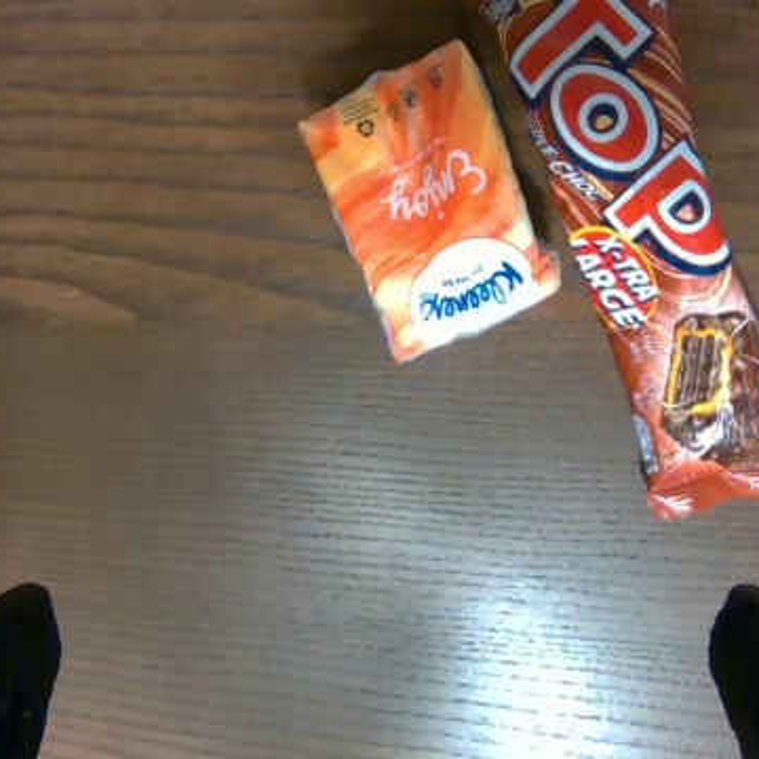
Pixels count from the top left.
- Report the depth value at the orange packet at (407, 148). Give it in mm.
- 183 millimeters or so.
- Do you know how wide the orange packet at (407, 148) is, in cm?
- 4.8 centimeters wide.
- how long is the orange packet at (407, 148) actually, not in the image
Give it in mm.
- Best guess, 74 millimeters.
